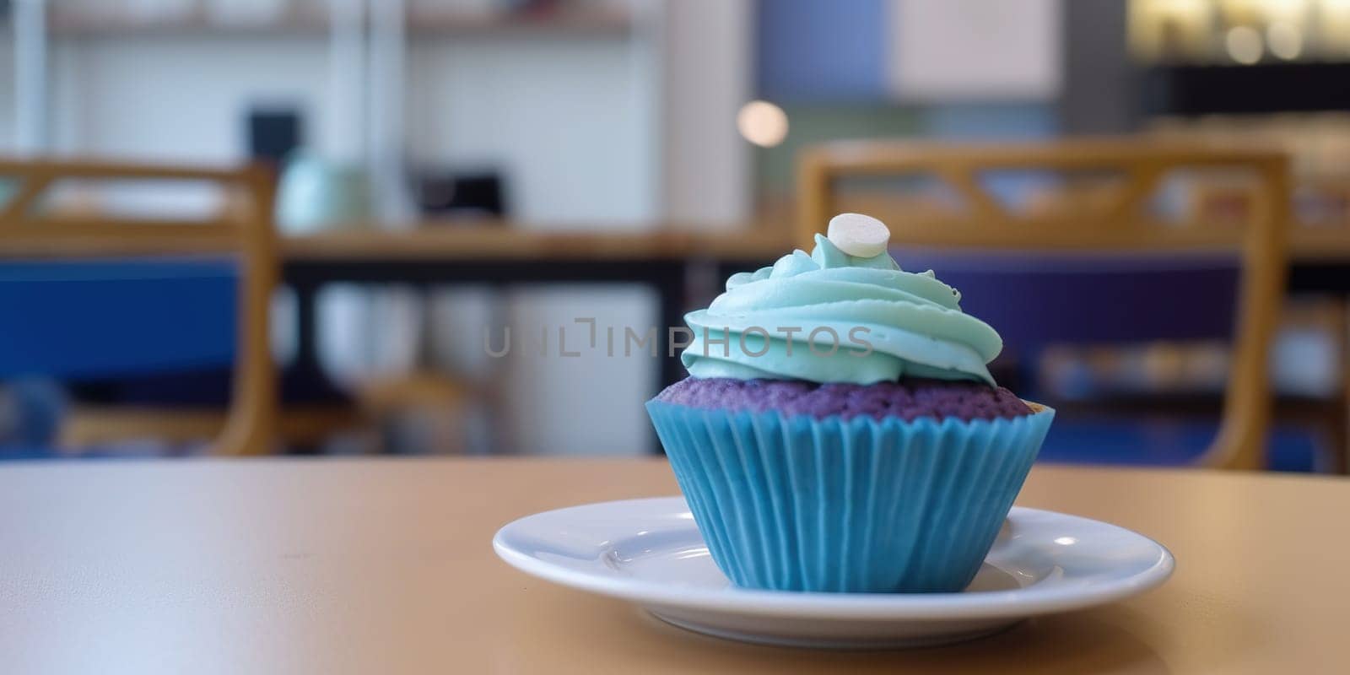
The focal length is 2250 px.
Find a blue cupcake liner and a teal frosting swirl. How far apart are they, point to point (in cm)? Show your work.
Blue cupcake liner: at (850, 494), depth: about 42.6 cm
Teal frosting swirl: at (840, 316), depth: about 44.4 cm
Gap in the image plane: about 3.4 cm
Depth gap = 44.4 - 42.6 = 1.8 cm
Distance = sqrt(gap in the image plane^2 + depth gap^2) = sqrt(3.4^2 + 1.8^2) = 3.8 cm
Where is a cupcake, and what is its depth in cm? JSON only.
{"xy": [845, 424], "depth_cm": 41.8}
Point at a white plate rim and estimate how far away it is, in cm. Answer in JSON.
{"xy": [844, 600], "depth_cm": 38.4}
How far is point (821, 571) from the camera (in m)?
0.435
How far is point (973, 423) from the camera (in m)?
0.425
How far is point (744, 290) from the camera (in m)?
0.462
